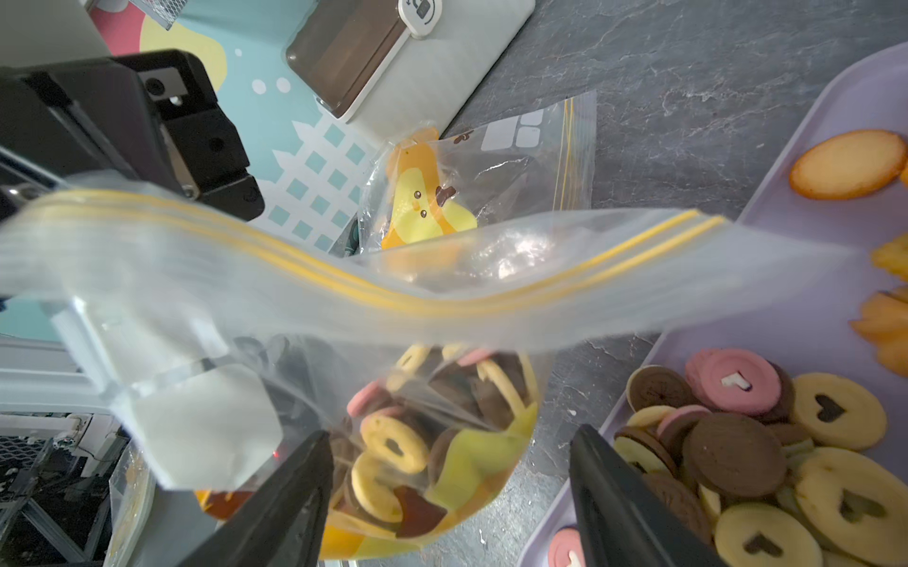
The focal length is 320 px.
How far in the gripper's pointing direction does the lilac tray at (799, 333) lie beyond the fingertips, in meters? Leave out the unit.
0.074
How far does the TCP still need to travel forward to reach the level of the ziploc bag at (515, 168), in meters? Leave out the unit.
0.227
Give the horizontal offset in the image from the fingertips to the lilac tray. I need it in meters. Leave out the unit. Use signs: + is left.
-0.182
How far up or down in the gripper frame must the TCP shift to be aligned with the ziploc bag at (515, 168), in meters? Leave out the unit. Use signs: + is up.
+0.041
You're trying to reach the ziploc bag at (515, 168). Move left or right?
right
